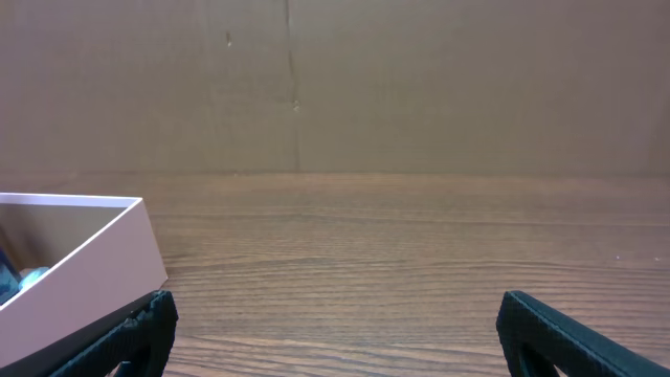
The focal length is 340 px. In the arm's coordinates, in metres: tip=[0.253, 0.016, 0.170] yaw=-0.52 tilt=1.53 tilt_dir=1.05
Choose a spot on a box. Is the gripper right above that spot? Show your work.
Box: pixel (77, 235)
Spot straight below the gripper: below the picture
Offset right in the picture ~ -0.288 m
Offset up in the picture ~ 0.237 m
Picture right, in the arm's axes = (cos(yaw), sin(yaw)) = (cos(-0.52), sin(-0.52)) = (0.868, -0.497)
Picture up, in the arm's axes = (-sin(yaw), cos(yaw)) = (0.497, 0.868)
Move = offset right * picture right + offset up * picture up = -0.288 * (0.868, -0.497) + 0.237 * (0.497, 0.868) = (-0.132, 0.349) m
Target = tip + move = (0.253, 0.016) + (-0.132, 0.349) = (0.121, 0.365) m
Distance to move = sqrt((-0.132)**2 + 0.349**2) = 0.373 m
Lined up (within 0.02 m)? 0.373 >= 0.02, so no
